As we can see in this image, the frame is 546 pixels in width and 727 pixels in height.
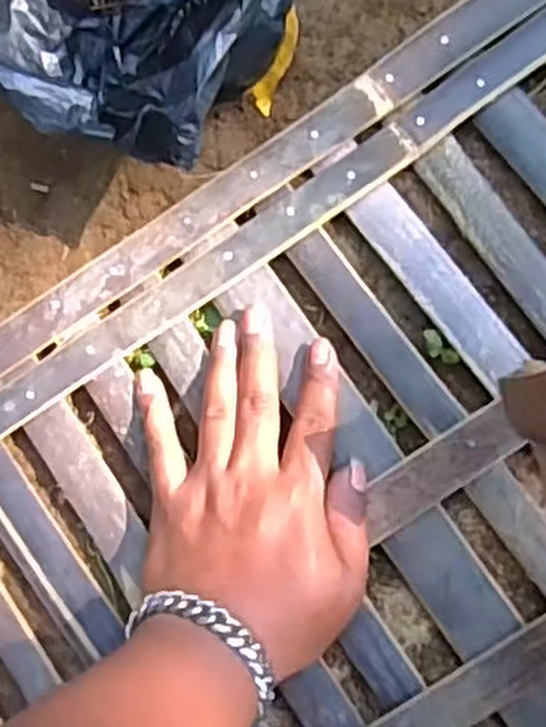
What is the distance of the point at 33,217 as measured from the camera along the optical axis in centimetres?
47.6

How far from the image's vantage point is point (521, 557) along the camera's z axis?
1.504 feet

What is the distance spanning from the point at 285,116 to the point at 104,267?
0.137 m

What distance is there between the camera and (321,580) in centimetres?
41.0

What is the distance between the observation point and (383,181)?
459 millimetres

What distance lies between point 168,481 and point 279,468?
5.7cm

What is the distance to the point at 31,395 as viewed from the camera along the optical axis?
1.493 ft

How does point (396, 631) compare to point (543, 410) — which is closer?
point (543, 410)

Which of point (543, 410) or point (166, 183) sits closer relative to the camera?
point (543, 410)

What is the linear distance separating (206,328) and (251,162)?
9.5cm

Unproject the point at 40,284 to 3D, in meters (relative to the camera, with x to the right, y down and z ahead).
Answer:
(-0.134, -0.046, 0.475)

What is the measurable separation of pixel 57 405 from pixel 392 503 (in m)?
0.185

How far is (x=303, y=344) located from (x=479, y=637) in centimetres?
16.8

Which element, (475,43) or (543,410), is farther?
(475,43)

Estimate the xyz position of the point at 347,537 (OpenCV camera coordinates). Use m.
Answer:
(0.034, 0.083, 0.428)

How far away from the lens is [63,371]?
457 millimetres

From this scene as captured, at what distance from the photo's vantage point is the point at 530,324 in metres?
0.469

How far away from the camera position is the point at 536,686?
45.4 centimetres

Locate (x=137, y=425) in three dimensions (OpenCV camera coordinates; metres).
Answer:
(-0.074, 0.032, 0.458)

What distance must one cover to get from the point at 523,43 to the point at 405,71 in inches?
2.48

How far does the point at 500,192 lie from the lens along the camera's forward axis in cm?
47.6
